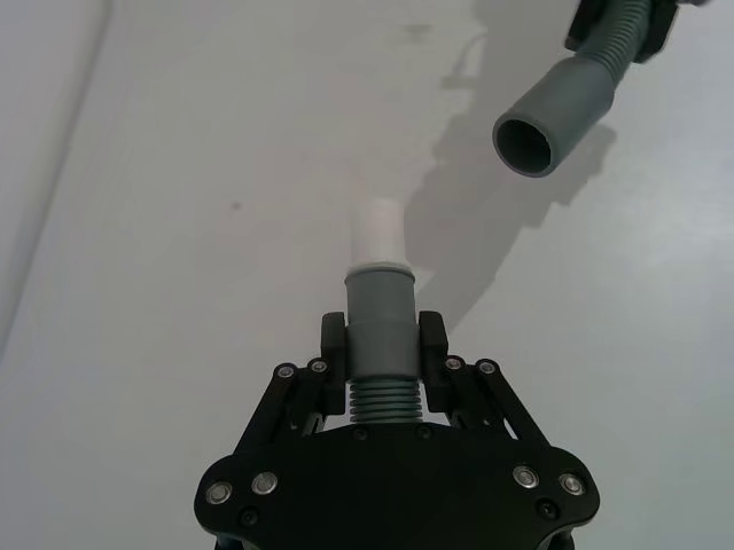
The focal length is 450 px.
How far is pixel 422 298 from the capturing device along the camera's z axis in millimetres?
243

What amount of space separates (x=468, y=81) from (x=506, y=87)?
2.2 centimetres

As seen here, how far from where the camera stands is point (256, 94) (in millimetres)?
329

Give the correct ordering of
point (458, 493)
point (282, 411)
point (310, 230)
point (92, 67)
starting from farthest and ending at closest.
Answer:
point (92, 67) > point (310, 230) > point (282, 411) > point (458, 493)

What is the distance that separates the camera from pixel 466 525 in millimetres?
84

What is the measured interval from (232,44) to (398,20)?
0.139 m

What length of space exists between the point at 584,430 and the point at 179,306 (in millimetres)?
235

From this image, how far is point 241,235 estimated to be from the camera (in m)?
0.296

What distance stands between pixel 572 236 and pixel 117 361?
268mm

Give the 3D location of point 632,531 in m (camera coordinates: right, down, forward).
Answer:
(0.109, 0.105, 0.183)

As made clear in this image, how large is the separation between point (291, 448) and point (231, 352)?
0.564ft

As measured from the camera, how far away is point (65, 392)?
0.265 metres

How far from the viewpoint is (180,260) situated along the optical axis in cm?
29.3

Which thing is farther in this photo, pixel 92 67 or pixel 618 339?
pixel 92 67

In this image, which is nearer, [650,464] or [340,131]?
[650,464]

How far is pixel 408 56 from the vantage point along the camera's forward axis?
282mm

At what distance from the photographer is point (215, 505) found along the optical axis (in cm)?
9.2

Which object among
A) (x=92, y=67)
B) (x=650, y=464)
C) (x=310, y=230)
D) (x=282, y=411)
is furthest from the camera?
(x=92, y=67)

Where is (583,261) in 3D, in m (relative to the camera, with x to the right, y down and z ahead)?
(0.108, -0.007, 0.224)

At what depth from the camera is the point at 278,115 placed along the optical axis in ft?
1.047

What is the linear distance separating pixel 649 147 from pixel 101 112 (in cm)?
38.4

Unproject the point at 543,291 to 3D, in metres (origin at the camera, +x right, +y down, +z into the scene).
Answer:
(0.089, 0.008, 0.226)

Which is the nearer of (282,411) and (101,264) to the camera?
(282,411)
